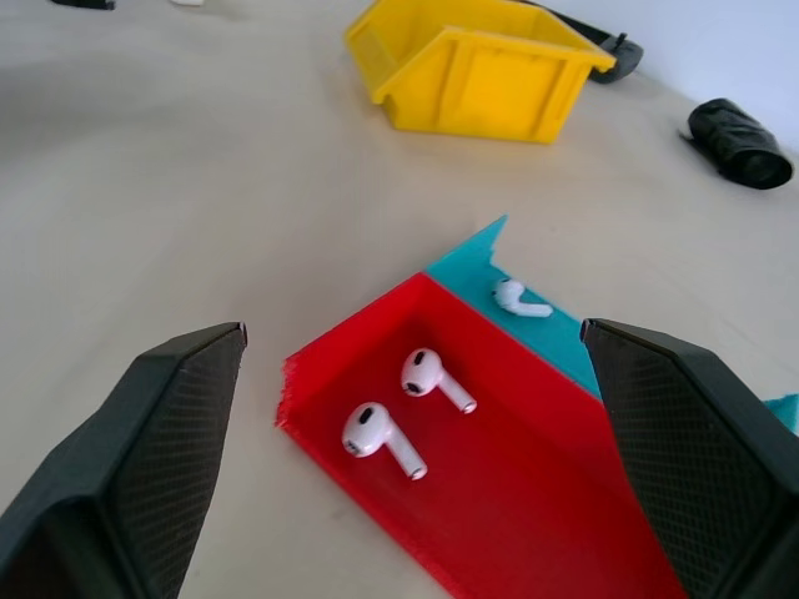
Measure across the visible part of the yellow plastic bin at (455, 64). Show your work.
Physical size ≈ 18.1 cm
Edge pixels: (354, 55), (586, 77)
Size in pixels = √((586 - 354)² + (77 - 55)²) = 233 px
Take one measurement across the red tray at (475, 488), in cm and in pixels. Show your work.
Physical size ≈ 8.2 cm
Edge pixels: (412, 554), (574, 386)
Size in pixels = √((574 - 412)² + (554 - 386)²) = 233 px
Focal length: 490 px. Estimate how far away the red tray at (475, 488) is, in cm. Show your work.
Depth = focal length · physical size / size in pixels = 490 · 8.2 / 233 = 17.2 cm
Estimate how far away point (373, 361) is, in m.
0.21
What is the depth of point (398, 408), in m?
0.20
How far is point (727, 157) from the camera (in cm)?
45.2
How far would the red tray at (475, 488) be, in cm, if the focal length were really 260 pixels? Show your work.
Depth = focal length · physical size / size in pixels = 260 · 8.2 / 233 = 9.2 cm
